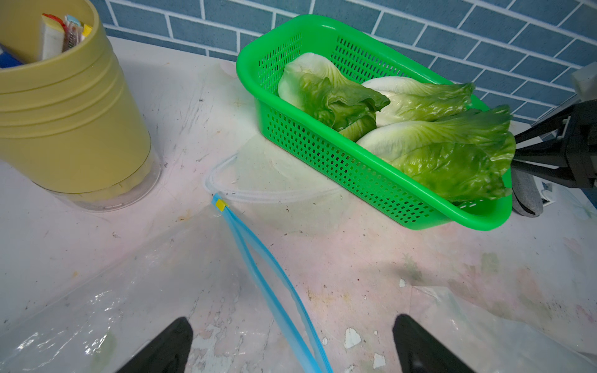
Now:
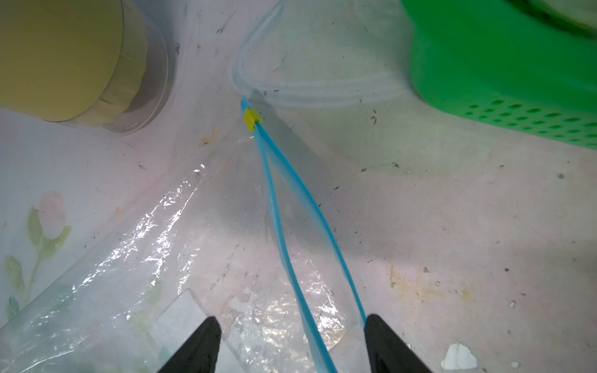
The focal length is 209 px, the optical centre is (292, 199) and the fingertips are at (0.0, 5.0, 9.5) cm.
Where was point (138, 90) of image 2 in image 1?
[140, 182]
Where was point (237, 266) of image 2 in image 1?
[202, 307]
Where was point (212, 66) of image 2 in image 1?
[191, 176]
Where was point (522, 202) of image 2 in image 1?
[355, 246]
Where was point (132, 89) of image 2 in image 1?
[137, 181]
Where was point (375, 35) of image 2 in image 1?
[283, 175]
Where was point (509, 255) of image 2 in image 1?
[357, 272]
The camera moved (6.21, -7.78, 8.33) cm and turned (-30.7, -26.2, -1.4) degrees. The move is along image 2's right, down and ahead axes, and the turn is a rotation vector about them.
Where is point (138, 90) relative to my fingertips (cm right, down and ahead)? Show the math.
Match in image 1: (140, 182)
Lens distortion: small
Corrected for the turn = (140, 182) rotated by (30.7, 26.2, 1.4) degrees = (244, 64)
Parallax in x = 244 - 138 = 106 px
Pixels from centre = 244 - 292 = -48 px
Depth = (focal length * move right - pixels from centre * move ahead) / parallax = (209 * 6.21 - (-48) * 8.33) / 106 = (1297.89 - (-399.84)) / 106 = 1697.73 / 106 = 16.0 cm
Right of the camera: about -11.7 cm
Down from the camera: about -7.8 cm
From the fingertips = (right, down, depth) - fingertips = (-11.7, -7.8, 16.0) - (0.0, 5.0, 9.5) = (-11.7, -12.8, 6.5) cm
Between the fingers? no
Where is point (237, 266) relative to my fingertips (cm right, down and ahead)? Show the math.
Match in image 1: (202, 307)
Lens distortion: small
Corrected for the turn = (202, 307) rotated by (30.7, 26.2, 1.4) degrees = (307, 181)
Parallax in y = 181 - 266 = -85 px
Pixels from centre = 181 - 199 = -18 px
Depth = (focal length * move down - pixels from centre * move ahead) / parallax = (209 * (-7.78) - (-18) * 8.33) / (-85) = (-1626.02 - (-149.94)) / (-85) = -1476.08 / (-85) = 17.4 cm
Right of the camera: about -4.5 cm
Down from the camera: about 5.2 cm
From the fingertips = (right, down, depth) - fingertips = (-4.5, 5.2, 17.4) - (0.0, 5.0, 9.5) = (-4.5, 0.2, 7.9) cm
Between the fingers? no
